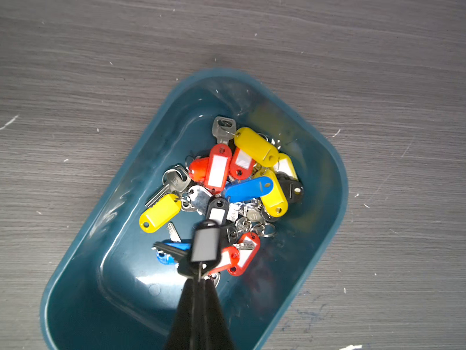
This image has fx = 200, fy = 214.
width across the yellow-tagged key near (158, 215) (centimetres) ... 2
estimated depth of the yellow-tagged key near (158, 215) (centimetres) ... 20
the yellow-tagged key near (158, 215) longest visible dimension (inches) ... 2
